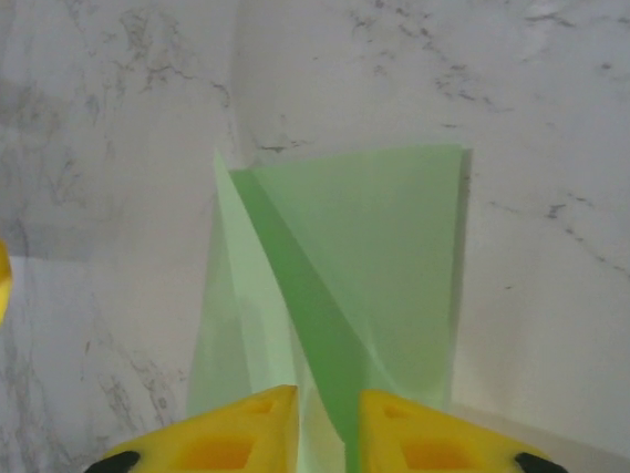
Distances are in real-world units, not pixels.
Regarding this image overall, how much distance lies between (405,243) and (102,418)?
177 mm

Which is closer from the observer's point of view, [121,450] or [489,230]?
[121,450]

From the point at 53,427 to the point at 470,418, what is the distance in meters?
0.245

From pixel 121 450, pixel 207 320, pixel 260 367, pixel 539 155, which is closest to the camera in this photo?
pixel 121 450

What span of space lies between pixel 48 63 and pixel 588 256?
0.385 m

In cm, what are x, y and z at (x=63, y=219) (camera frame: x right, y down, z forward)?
(-15.5, -1.0, 27.1)

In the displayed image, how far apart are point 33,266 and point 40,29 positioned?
202 millimetres

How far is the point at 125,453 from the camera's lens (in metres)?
0.064

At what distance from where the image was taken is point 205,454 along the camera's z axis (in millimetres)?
72

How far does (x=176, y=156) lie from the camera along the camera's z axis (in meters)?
0.185

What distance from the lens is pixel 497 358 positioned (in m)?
0.087

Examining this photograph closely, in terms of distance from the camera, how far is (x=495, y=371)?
87mm

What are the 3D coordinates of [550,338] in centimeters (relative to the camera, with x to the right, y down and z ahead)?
(4.5, 1.9, 8.1)

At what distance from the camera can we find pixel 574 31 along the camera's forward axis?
8.5cm

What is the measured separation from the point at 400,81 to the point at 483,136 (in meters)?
0.029

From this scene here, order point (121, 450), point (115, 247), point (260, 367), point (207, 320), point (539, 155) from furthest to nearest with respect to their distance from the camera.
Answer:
point (115, 247), point (207, 320), point (260, 367), point (539, 155), point (121, 450)

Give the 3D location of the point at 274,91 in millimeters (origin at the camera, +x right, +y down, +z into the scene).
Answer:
(-14, -48, 146)

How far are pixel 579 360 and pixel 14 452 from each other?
1.112 ft

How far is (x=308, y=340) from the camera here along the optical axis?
0.396 ft

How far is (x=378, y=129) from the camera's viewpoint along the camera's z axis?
115 millimetres

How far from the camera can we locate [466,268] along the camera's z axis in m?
0.094

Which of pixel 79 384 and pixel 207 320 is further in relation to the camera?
pixel 79 384

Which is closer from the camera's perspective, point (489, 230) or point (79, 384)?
point (489, 230)
